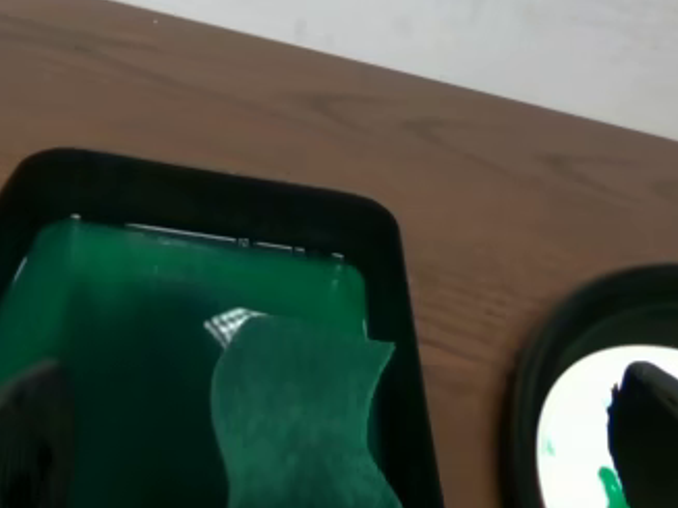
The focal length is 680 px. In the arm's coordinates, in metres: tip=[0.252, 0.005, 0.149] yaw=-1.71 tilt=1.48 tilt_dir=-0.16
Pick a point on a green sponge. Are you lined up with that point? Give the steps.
Green sponge: pixel (295, 376)
Where the gripper would land if it went straight down: below the picture
Offset right in the picture: about 0.013 m
Offset up in the picture: about 0.121 m
Picture right, in the arm's axes = (cos(yaw), sin(yaw)) = (cos(-1.71), sin(-1.71)) = (-0.139, -0.990)
Picture up, in the arm's axes = (-sin(yaw), cos(yaw)) = (0.990, -0.139)
Move = offset right * picture right + offset up * picture up = 0.013 * (-0.139, -0.990) + 0.121 * (0.990, -0.139) = (0.118, -0.030) m
New position = tip + move = (0.252, 0.005) + (0.118, -0.030) = (0.370, -0.025) m
Distance to move = sqrt(0.118^2 + (-0.030)^2) = 0.122 m
Lined up (within 0.02 m)? 0.122 >= 0.02, so no
